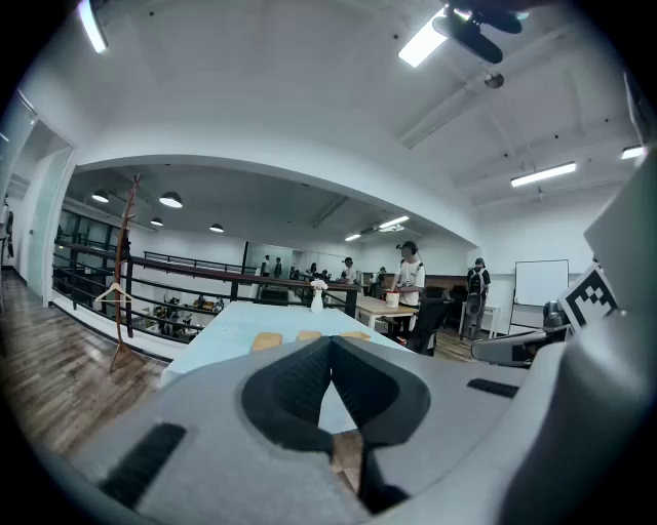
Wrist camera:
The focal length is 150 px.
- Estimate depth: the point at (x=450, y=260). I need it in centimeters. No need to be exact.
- 386 cm
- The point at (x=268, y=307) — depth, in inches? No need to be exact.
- 49 in
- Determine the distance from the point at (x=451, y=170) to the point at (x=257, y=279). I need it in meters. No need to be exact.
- 4.05 m
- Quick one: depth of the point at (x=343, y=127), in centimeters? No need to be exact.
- 176 cm
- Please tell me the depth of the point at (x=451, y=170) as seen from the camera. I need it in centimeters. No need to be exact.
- 251 cm
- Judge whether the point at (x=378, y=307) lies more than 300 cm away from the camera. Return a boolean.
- False
